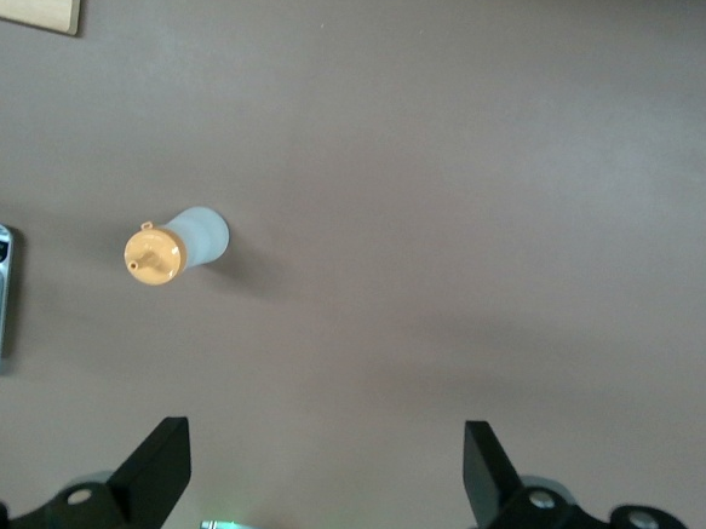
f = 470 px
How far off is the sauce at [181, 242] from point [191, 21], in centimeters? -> 28 centimeters
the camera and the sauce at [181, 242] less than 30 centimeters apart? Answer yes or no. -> no
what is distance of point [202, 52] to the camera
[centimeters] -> 56 centimeters
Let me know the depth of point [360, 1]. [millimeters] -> 546 millimeters
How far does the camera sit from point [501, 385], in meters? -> 0.65 meters
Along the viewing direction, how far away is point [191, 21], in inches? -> 22 inches
